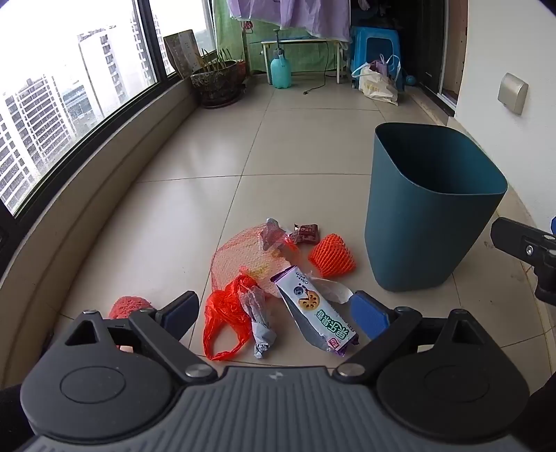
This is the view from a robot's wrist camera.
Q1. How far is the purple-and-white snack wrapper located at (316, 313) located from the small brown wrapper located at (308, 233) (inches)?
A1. 9.4 in

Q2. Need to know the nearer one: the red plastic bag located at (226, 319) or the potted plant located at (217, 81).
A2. the red plastic bag

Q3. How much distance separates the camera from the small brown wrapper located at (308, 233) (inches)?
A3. 24.8 in

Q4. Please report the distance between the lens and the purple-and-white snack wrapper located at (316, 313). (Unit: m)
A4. 0.438 m

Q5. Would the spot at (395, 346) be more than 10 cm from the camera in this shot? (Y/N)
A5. N

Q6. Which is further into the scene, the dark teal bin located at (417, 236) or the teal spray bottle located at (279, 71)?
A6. the teal spray bottle

